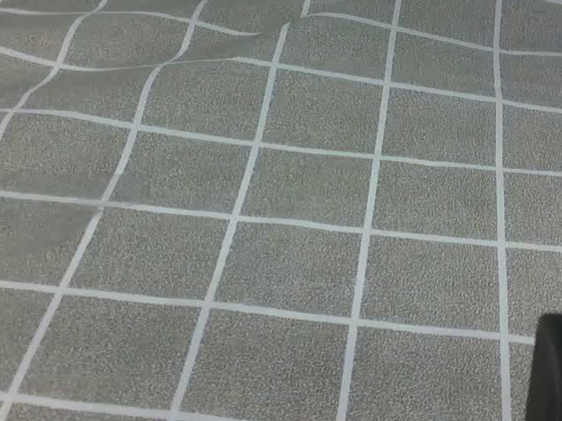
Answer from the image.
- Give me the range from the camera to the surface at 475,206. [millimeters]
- It's about 300 millimeters away.
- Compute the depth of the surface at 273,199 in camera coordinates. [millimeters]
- Somewhere near 305 millimeters.
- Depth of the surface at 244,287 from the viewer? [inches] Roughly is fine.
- It's roughly 11 inches from the lens.
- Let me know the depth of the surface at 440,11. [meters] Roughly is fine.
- Roughly 0.39 meters from the viewpoint.
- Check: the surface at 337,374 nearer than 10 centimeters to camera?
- no
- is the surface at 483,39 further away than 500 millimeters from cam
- no
